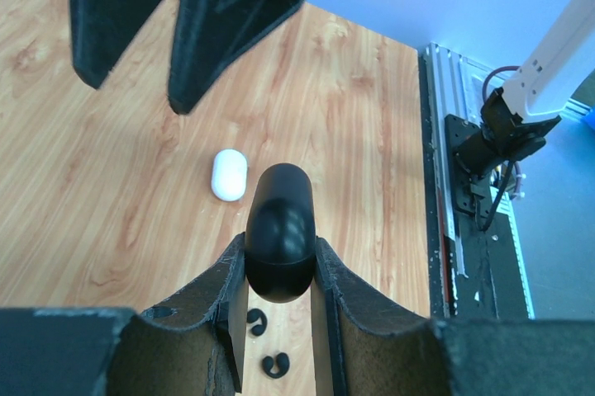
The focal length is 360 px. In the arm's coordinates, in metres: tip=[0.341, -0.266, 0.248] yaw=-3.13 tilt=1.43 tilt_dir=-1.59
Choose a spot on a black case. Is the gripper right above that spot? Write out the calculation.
Black case: at (280, 206)
Where the gripper would land: (281, 243)
Offset right in the picture ~ -0.008 m
Offset up in the picture ~ 0.000 m
Picture right, in the arm's axes = (cos(yaw), sin(yaw)) = (cos(-3.13), sin(-3.13)) = (-1.000, -0.012)
Picture up, in the arm's axes = (-sin(yaw), cos(yaw)) = (0.012, -1.000)
Move = offset right * picture right + offset up * picture up = -0.008 * (-1.000, -0.012) + 0.000 * (0.012, -1.000) = (0.008, 0.000) m
Target = tip + move = (0.341, -0.266) + (0.008, 0.000) = (0.349, -0.266) m
Length of the move = sqrt(0.008**2 + 0.000**2) = 0.008 m
Lined up (within 0.02 m)? 0.008 < 0.02, so yes
